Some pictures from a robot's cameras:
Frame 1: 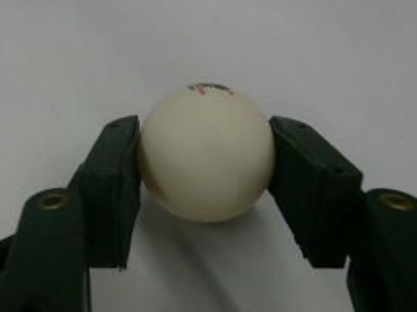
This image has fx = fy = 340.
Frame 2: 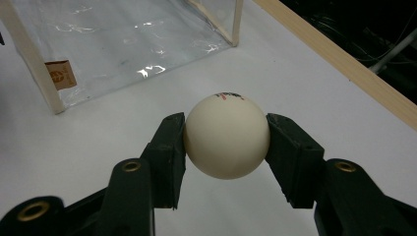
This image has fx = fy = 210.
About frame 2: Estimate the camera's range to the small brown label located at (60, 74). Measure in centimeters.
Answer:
18.9cm.
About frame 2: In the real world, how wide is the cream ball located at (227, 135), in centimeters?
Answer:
3.3cm.
